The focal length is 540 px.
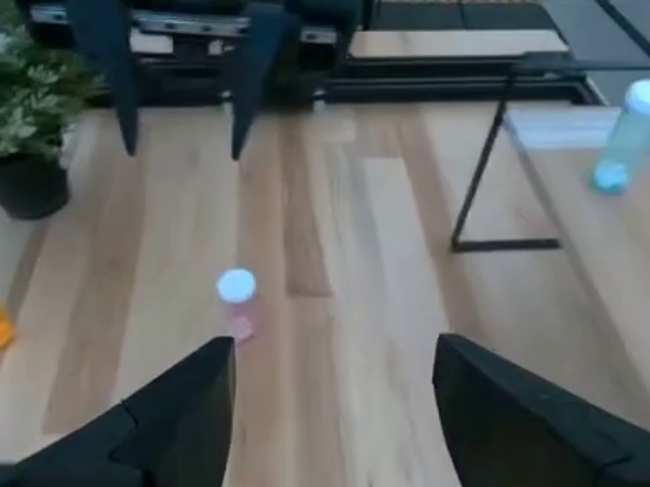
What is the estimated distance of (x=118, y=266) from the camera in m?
0.47

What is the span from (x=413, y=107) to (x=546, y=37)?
27.0 cm

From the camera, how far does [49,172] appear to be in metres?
0.47

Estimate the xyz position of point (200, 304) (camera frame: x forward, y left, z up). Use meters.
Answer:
(0.443, 0.105, -0.052)

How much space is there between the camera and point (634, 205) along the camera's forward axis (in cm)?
33.1

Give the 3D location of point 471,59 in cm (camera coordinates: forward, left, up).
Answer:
(70.9, -18.4, 23.3)

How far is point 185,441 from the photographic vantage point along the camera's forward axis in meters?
0.07

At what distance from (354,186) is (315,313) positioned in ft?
0.54

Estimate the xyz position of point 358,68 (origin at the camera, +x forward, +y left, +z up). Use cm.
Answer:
(68.6, -4.0, 21.7)

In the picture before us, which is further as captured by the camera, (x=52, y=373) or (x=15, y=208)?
(x=15, y=208)

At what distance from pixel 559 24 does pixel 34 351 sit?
3.08 metres

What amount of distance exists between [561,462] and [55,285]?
18.20 inches

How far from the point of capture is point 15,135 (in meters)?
0.38

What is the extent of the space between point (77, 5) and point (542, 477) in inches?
11.67

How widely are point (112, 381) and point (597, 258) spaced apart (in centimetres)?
33.2

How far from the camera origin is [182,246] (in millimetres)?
487

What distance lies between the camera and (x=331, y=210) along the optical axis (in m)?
0.53

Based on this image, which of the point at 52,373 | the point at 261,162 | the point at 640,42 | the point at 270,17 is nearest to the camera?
the point at 270,17

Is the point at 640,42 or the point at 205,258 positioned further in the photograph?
the point at 640,42

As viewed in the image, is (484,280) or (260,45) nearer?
(260,45)

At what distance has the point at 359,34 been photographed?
77.6 cm

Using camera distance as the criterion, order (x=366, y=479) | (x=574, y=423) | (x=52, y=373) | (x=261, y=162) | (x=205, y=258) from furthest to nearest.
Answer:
(x=261, y=162) > (x=205, y=258) > (x=52, y=373) > (x=366, y=479) > (x=574, y=423)

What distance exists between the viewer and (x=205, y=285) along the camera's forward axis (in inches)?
18.02
